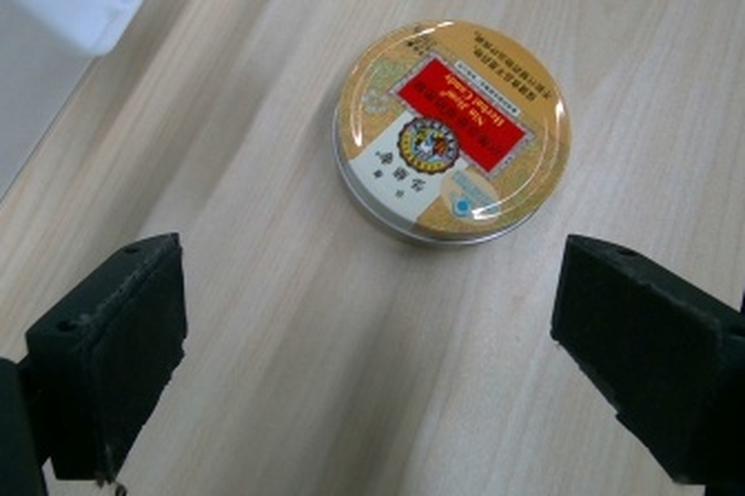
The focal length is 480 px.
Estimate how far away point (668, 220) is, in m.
0.164
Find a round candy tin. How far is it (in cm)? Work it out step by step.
Location: (453, 120)
Opposite edges: (335, 132), (568, 132)
Size in pixels = 568 - 335 = 233 px
Actual size ≈ 7.0 cm
Distance from the camera = focal length · actual size / size in pixels = 480 · 7.0 / 233 = 14.4 cm
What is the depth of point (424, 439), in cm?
14.4
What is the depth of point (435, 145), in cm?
14.1
